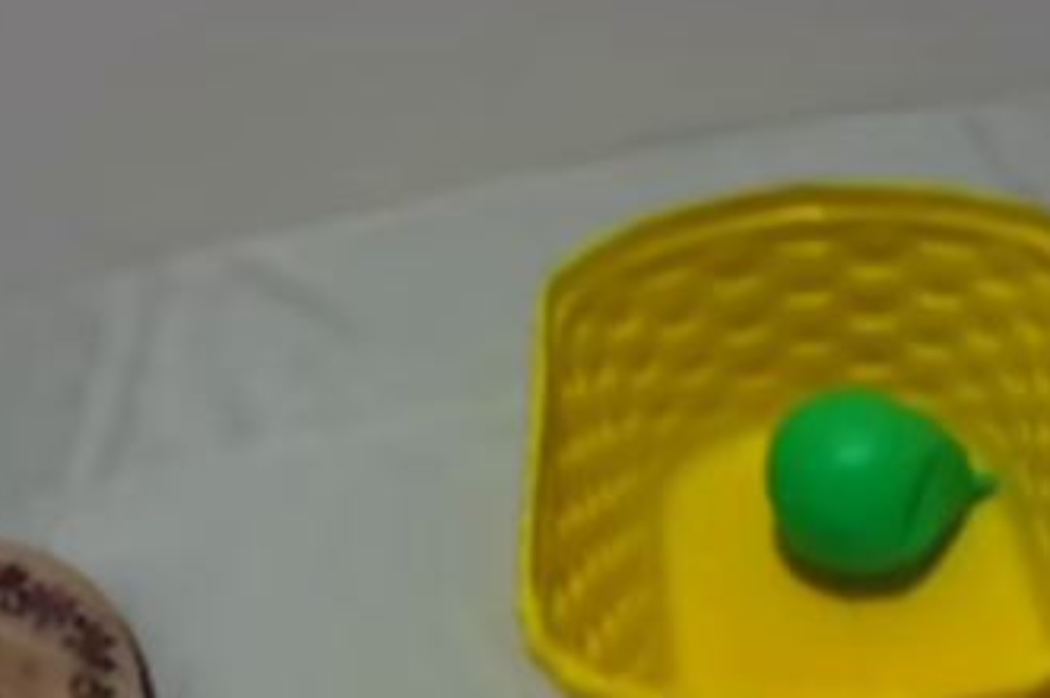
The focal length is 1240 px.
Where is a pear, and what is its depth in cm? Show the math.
Location: (867, 483)
Opposite edges: (779, 428), (940, 552)
Apparent size = sqrt((940 - 779)^2 + (552 - 428)^2) = 203 px
True size: about 7.1 cm
Distance from the camera = focal length * true size / apparent size = 1240 * 7.1 / 203 = 43.4 cm
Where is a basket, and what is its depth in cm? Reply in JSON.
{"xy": [645, 388], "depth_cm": 44.0}
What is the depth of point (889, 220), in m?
0.421
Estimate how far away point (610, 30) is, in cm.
61.5
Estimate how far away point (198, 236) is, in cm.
64.6
